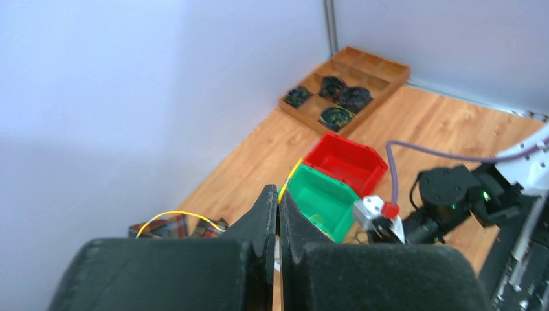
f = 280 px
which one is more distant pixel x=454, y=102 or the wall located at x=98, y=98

pixel x=454, y=102

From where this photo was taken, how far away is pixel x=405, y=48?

0.887 metres

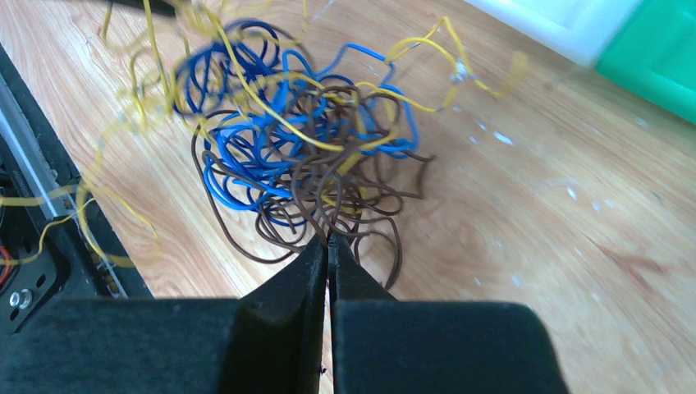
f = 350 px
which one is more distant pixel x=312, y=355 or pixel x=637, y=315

pixel x=637, y=315

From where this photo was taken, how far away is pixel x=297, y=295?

0.081 metres

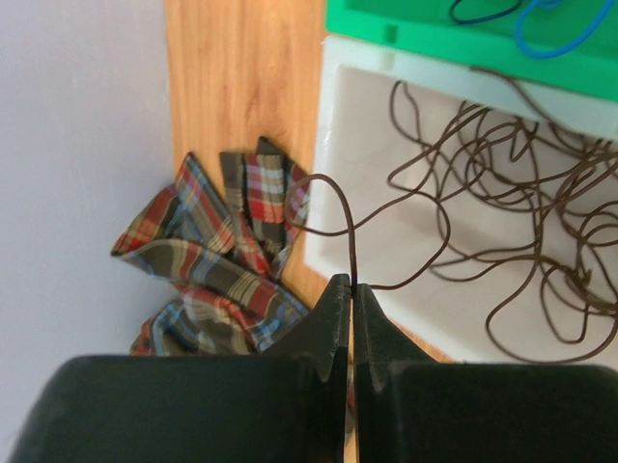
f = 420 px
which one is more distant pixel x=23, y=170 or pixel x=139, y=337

pixel x=139, y=337

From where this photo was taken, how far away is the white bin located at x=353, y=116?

0.199 metres

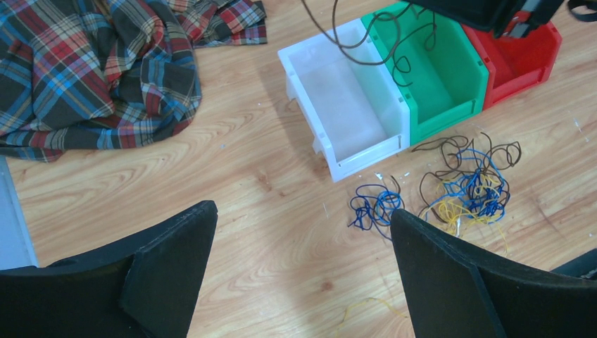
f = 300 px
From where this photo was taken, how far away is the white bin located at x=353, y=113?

0.459 metres

